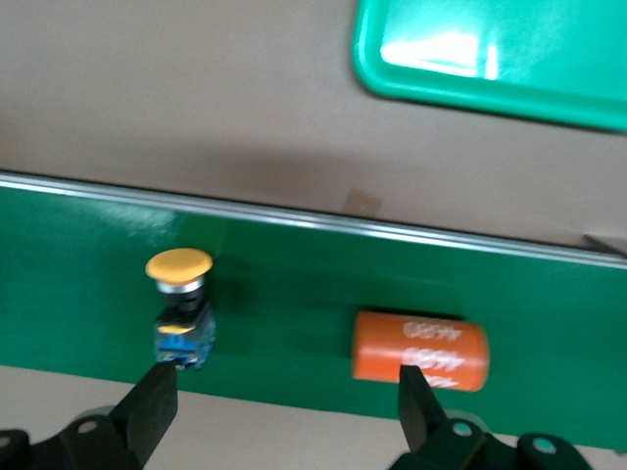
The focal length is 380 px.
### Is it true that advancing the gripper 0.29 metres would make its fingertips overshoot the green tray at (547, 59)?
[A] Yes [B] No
[A] Yes

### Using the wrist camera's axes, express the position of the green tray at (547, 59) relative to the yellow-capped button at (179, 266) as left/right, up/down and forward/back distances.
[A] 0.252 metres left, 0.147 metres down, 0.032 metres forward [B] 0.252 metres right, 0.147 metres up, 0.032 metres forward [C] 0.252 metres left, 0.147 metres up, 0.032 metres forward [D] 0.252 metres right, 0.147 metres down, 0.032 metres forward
[B] 0.252 metres right, 0.147 metres up, 0.032 metres forward

